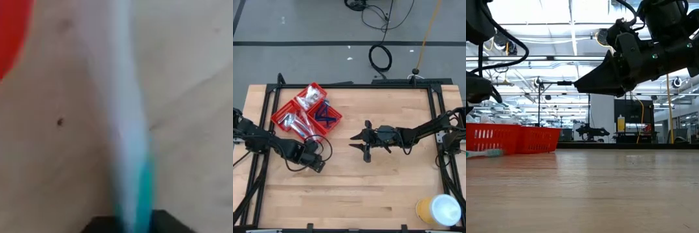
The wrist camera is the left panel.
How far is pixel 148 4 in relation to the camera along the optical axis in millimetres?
91

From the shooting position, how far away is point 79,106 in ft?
0.298

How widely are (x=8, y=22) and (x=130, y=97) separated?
0.098ft

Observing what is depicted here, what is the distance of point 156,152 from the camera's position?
95 millimetres

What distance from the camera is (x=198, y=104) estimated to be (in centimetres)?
9.7

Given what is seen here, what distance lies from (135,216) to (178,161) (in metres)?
0.016

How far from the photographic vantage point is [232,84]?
0.323 ft

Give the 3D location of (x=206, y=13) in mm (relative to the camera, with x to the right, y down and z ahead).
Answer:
(19, -22, 94)

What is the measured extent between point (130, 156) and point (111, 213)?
0.045 ft

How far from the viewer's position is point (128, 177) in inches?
3.70

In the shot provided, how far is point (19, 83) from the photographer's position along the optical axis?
89 millimetres

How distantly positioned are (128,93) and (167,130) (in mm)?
12

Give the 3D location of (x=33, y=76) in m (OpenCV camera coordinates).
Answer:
(-0.017, -0.008, 0.089)

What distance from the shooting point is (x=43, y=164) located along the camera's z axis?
91 mm

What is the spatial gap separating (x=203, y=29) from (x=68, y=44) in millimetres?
29

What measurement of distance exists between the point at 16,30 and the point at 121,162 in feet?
0.117

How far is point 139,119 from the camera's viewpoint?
0.305 feet

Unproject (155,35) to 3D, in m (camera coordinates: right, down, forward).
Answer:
(0.008, -0.017, 0.092)
